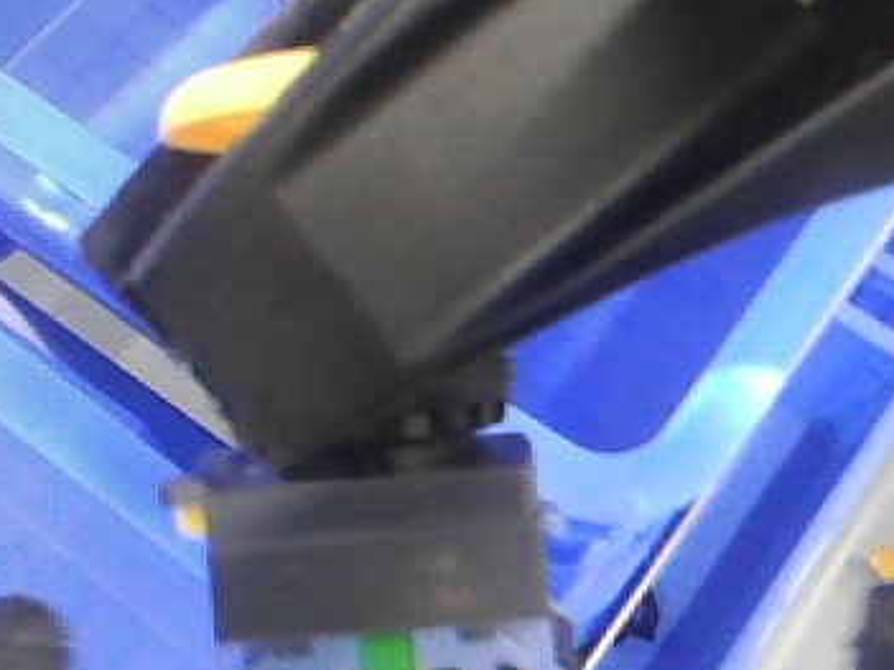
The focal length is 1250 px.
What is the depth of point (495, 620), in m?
0.13
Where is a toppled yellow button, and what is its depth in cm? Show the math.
Location: (227, 98)
Edge pixels: (173, 149), (270, 52)
Span in pixels = √((270 - 173)² + (149 - 52)²) = 137 px
Actual span ≈ 1.6 cm
Depth = focal length · actual span / span in pixels = 1250 · 1.6 / 137 = 14.6 cm
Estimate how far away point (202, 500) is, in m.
0.13
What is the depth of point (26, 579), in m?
0.41
